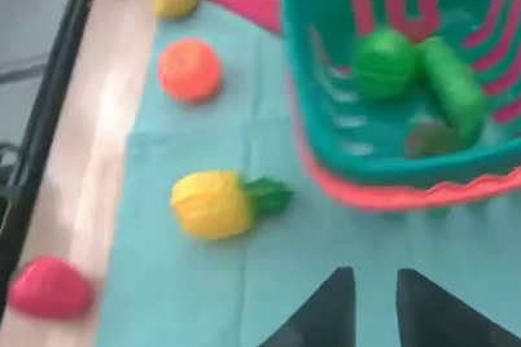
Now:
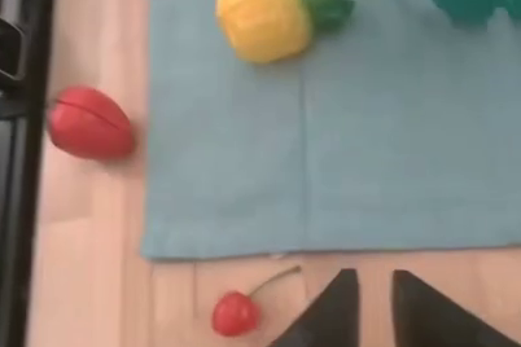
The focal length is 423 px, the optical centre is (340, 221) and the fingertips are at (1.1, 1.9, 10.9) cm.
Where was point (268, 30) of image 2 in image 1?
[213, 220]
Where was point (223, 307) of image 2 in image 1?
out of view
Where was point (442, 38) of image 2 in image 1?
[366, 228]
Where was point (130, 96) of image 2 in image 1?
[93, 263]
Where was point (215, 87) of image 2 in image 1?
[168, 259]
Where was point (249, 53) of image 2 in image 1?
[196, 237]
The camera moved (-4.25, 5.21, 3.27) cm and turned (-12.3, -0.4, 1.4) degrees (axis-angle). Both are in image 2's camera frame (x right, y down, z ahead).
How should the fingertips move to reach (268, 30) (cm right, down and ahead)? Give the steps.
In image 1: (213, 220)
Lens distortion: small
With the camera's turn undone = (213, 220) rotated by (12.3, 0.4, -1.4) degrees = (212, 131)
Shift in y = 131 - 30 = 101 px
Pixels from centre = 131 - 221 = -90 px
Depth = (focal length * move down - pixels from centre * move ahead) / shift = (423 * 5.21 - (-90) * 3.27) / 101 = (2203.83 - (-294.3)) / 101 = 2498.13 / 101 = 24.7 cm
Right of the camera = (x - centre x) * depth / focal length = (268 - 340) * 24.7 / 423 = -4.2 cm
Down from the camera = (y - centre y) * depth / focal length = (30 - 221) * 24.7 / 423 = -11.2 cm
Offset = (right, down, depth) - fingertips = (-4.2, -11.2, 24.7) - (1.1, 1.9, 10.9) = (-5.3, -13.1, 13.8) cm
Would closing now pinch that exact spot? no
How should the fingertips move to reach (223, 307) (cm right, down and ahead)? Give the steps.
In image 1: out of view, so can't triangulate
Estimated depth: about 22.5 cm
Right of the camera = (x - centre x) * depth / focal length = (223 - 340) * 22.5 / 423 = -6.2 cm
Down from the camera = (y - centre y) * depth / focal length = (307 - 221) * 22.5 / 423 = 4.6 cm
Offset = (right, down, depth) - fingertips = (-6.2, 4.6, 22.5) - (1.1, 1.9, 10.9) = (-7.3, 2.7, 11.6) cm
Would closing now pinch that exact spot? no
